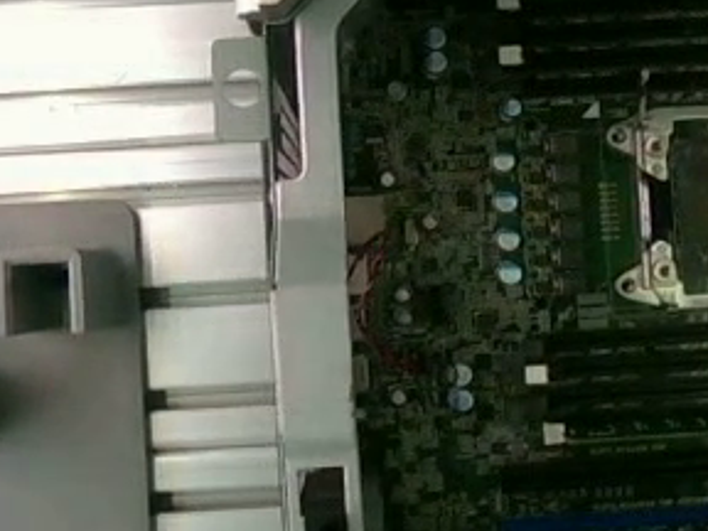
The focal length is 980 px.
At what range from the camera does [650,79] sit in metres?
0.360

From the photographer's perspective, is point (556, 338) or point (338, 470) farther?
point (556, 338)

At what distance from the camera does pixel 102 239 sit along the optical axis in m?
0.379

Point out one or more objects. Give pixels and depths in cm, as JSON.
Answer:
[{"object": "fixture", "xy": [89, 367], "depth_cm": 37.9}]

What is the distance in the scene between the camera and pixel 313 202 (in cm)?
22.7

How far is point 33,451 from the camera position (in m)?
0.379

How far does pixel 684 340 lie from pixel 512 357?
0.212ft

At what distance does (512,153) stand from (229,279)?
119mm

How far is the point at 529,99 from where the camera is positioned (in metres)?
0.360

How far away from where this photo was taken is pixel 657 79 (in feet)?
1.180

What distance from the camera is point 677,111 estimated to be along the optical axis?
1.179ft

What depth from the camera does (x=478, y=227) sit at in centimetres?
36.1

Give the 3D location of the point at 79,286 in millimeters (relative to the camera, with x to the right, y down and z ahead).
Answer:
(-94, 7, 340)

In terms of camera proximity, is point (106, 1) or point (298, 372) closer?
point (298, 372)

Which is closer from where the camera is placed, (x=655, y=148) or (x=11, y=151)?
(x=655, y=148)

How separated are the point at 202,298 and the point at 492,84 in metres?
0.139

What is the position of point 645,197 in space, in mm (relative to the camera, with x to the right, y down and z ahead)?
(107, -25, 355)

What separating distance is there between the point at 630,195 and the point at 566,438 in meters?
0.093
